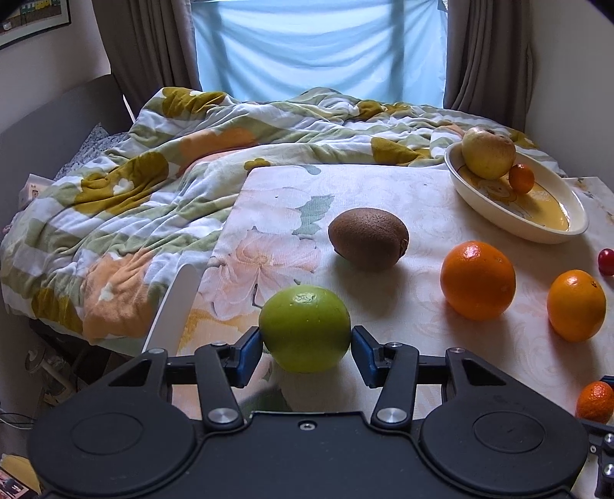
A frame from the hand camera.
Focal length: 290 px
> the depth at the spot at (370,258) (cm)?
Approx. 19.9 cm
> Identify whichever of the spot at (429,242) and the spot at (205,213) lies farther from the camera.
The spot at (205,213)
> Work out how far the spot at (109,314) is from the camera's viewpoint. Measure in cm.
Approx. 46.0 cm
